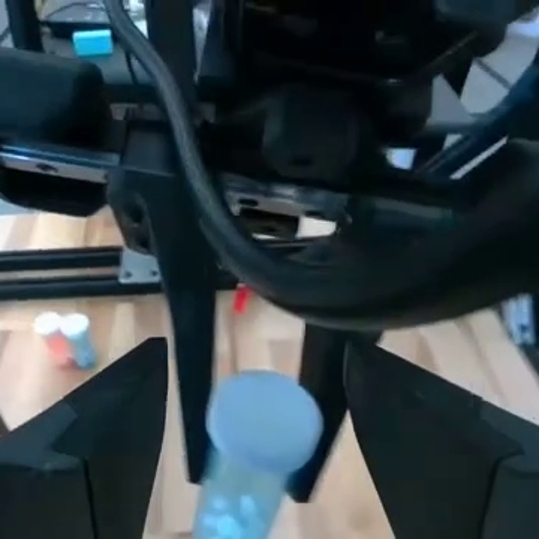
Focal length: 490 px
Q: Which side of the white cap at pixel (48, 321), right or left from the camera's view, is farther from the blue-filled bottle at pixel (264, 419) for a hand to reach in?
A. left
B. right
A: A. left
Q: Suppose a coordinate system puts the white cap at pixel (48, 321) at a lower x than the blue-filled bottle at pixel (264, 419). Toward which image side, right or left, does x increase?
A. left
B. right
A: B. right
